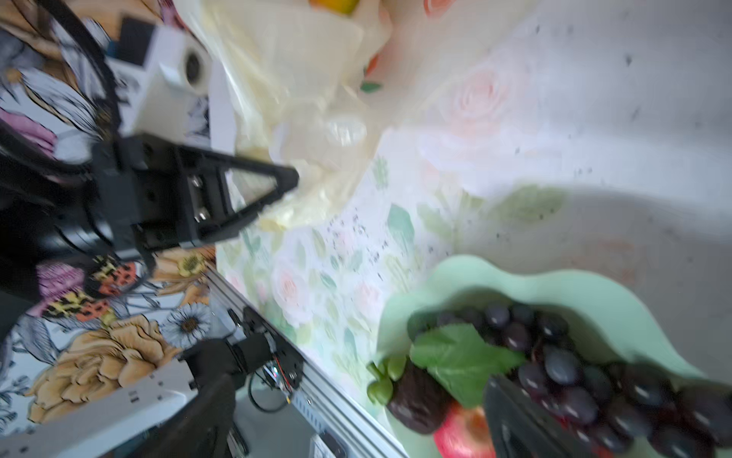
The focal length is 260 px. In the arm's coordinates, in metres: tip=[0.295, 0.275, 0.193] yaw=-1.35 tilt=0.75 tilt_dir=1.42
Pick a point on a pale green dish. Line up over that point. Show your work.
Pale green dish: pixel (614, 326)
Spot straight below the gripper: (473, 282)
Offset right in the picture ~ 0.078 m
Offset up in the picture ~ -0.005 m
Picture right, in the arm's axes = (cos(yaw), sin(yaw)) = (cos(-1.35), sin(-1.35)) = (0.219, -0.976)
Picture up, in the arm's axes = (-sin(yaw), cos(yaw)) = (0.976, 0.219)
Move = offset right * picture right + offset up * picture up = 0.078 * (0.219, -0.976) + (-0.005) * (0.976, 0.219) = (0.012, -0.077) m
New position = tip + move = (0.295, 0.275) + (0.012, -0.077) = (0.307, 0.198) m
Distance to move = sqrt(0.012**2 + (-0.077)**2) = 0.078 m
Lined up before moving (within 0.02 m)? 0.078 >= 0.02, so no
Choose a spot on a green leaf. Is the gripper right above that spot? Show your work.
Green leaf: pixel (435, 224)
Spot straight below the gripper: (473, 282)
Offset right in the picture ~ -0.053 m
Offset up in the picture ~ 0.030 m
Picture right, in the arm's axes = (cos(yaw), sin(yaw)) = (cos(-1.35), sin(-1.35)) = (0.219, -0.976)
Picture up, in the arm's axes = (-sin(yaw), cos(yaw)) = (0.976, 0.219)
Move = offset right * picture right + offset up * picture up = -0.053 * (0.219, -0.976) + 0.030 * (0.976, 0.219) = (0.018, 0.058) m
New position = tip + move = (0.295, 0.275) + (0.018, 0.058) = (0.313, 0.333) m
Distance to move = sqrt(0.018**2 + 0.058**2) = 0.061 m
Lined up (within 0.02 m)? 0.061 >= 0.02, so no
